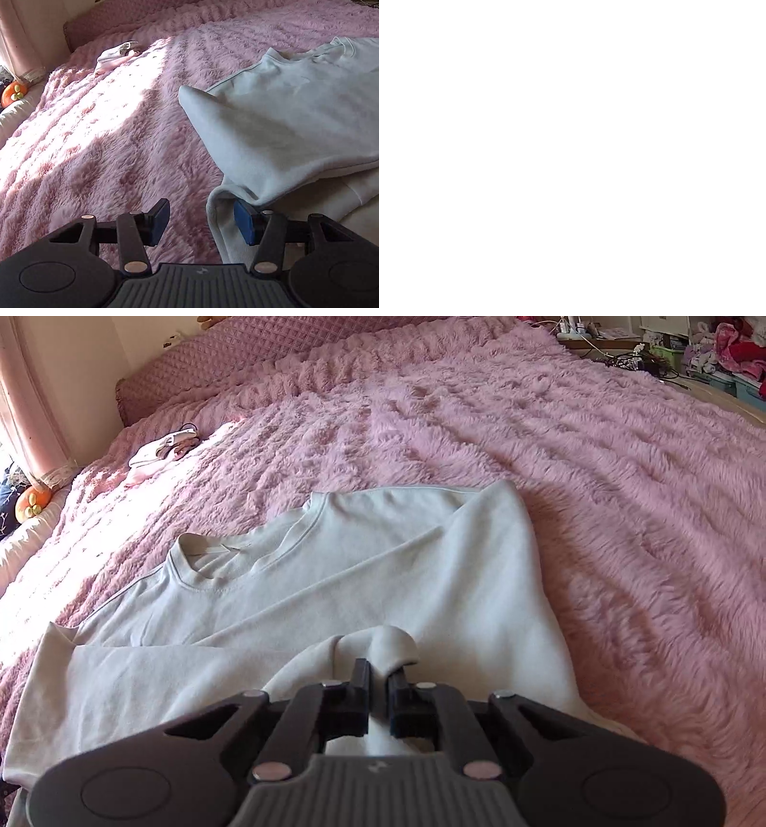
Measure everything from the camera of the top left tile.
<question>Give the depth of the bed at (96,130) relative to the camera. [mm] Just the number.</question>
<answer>379</answer>
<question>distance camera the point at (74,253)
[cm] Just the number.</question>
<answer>6.3</answer>
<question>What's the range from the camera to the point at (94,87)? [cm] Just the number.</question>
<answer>74.1</answer>
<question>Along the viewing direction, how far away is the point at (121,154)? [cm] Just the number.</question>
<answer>27.6</answer>
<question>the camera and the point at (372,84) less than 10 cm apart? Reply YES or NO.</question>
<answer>NO</answer>
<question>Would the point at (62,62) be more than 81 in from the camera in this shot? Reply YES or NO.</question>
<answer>NO</answer>
